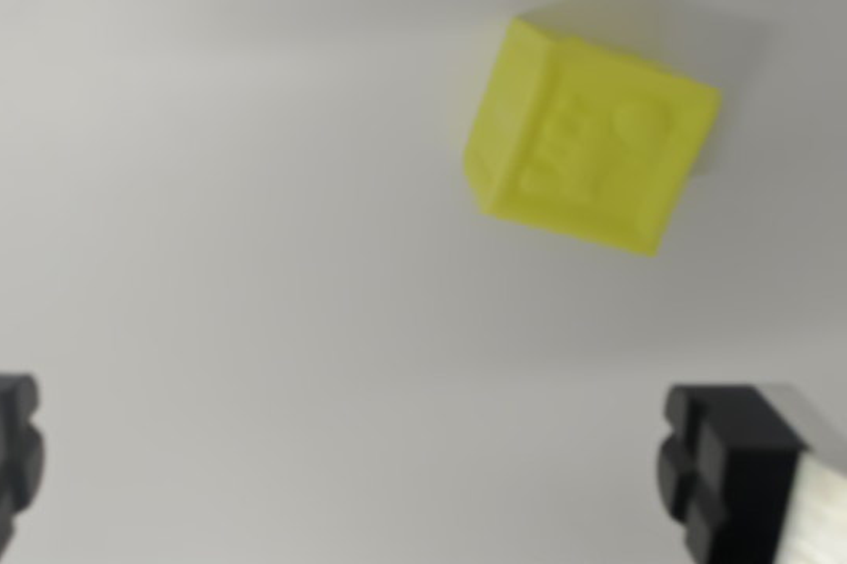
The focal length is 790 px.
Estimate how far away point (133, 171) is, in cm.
28.8
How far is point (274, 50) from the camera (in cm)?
27.4
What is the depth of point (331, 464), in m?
0.327
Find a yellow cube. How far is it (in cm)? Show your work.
Location: (587, 133)
Opposite edges: (482, 107), (684, 177)
Size in the image = sqrt((684 - 482)^2 + (177 - 107)^2) = 214 px
Actual size ≈ 6.8 cm
Distance from the camera = focal length * actual size / size in the image = 790 * 6.8 / 214 = 25.1 cm
